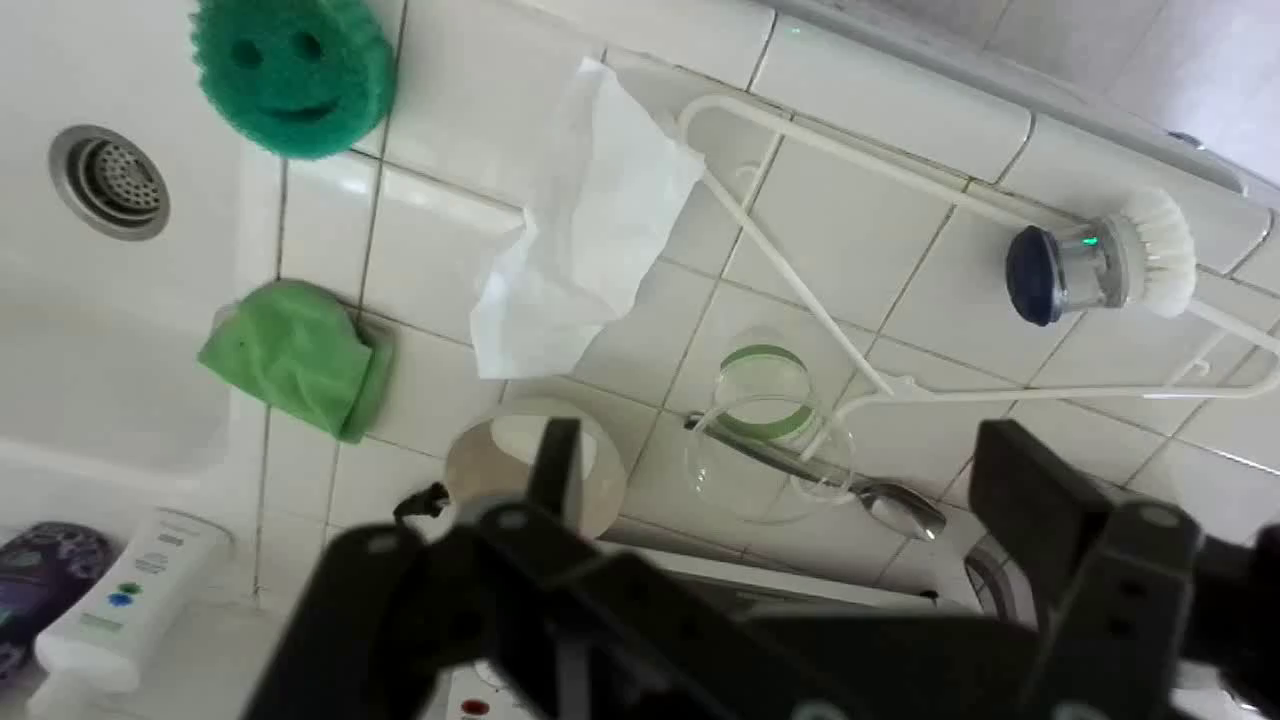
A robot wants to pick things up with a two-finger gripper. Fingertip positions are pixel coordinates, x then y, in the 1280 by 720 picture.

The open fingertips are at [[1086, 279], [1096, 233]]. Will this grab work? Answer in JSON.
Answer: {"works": false, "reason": "too_narrow"}

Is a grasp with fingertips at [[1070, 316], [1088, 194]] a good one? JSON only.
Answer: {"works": true}

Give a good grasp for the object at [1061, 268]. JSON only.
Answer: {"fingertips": [[1098, 315], [1120, 197]]}

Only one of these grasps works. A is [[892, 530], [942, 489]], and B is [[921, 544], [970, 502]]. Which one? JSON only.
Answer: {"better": "A", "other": "slips"}

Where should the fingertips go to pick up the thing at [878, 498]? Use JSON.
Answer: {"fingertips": [[873, 527], [931, 477]]}

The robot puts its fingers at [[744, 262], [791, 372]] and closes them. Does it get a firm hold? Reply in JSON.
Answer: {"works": false, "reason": "slips"}

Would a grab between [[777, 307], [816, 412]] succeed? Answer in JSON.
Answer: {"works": true}

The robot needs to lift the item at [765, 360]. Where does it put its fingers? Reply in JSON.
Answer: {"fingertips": [[699, 375], [827, 366]]}

